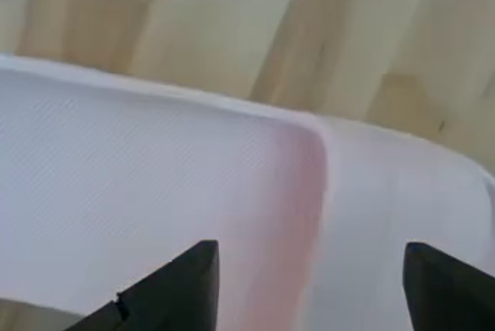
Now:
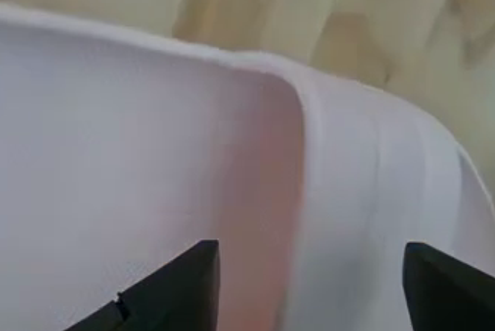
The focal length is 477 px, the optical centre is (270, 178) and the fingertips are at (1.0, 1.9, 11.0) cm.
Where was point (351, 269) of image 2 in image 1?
[369, 279]
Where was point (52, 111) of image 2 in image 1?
[155, 152]
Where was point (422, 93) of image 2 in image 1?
[478, 141]
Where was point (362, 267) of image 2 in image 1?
[379, 277]
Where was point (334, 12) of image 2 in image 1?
[389, 74]
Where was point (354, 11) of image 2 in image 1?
[408, 72]
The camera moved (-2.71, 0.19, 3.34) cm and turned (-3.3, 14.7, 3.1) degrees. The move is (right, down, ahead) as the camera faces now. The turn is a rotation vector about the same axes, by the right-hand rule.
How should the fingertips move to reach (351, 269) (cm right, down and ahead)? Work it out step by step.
Same point in image 1: (369, 279)
Lens distortion: small
Without the rotation = (369, 279) rotated by (3.3, -14.7, -3.1) degrees = (249, 247)
Parallax in x = 249 - 351 = -102 px
Pixels from centre = 249 - 270 = -21 px
Depth = (focal length * move right - pixels from centre * move ahead) / parallax = (477 * (-2.71) - (-21) * 3.34) / (-102) = (-1292.67 - (-70.14)) / (-102) = -1222.53 / (-102) = 12.0 cm
Right of the camera = (x - centre x) * depth / focal length = (351 - 270) * 12.0 / 477 = 2.0 cm
Down from the camera = (y - centre y) * depth / focal length = (269 - 178) * 12.0 / 477 = 2.3 cm
From the fingertips = (right, down, depth) - fingertips = (2.0, 2.3, 12.0) - (1.0, 1.9, 11.0) = (1.0, 0.4, 1.0) cm
Between the fingers? maybe
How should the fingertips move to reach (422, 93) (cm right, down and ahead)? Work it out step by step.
Same point in image 1: (478, 141)
Lens distortion: small
Without the rotation = (478, 141) rotated by (3.3, -14.7, -3.1) degrees = (342, 109)
Parallax in x = 342 - 422 = -80 px
Pixels from centre = 342 - 270 = 72 px
Depth = (focal length * move right - pixels from centre * move ahead) / parallax = (477 * (-2.71) - 72 * 3.34) / (-80) = (-1292.67 - 240.48) / (-80) = -1533.15 / (-80) = 19.2 cm
Right of the camera = (x - centre x) * depth / focal length = (422 - 270) * 19.2 / 477 = 6.1 cm
Down from the camera = (y - centre y) * depth / focal length = (93 - 178) * 19.2 / 477 = -3.4 cm
From the fingertips = (right, down, depth) - fingertips = (6.1, -3.4, 19.2) - (1.0, 1.9, 11.0) = (5.1, -5.3, 8.2) cm
Between the fingers? no
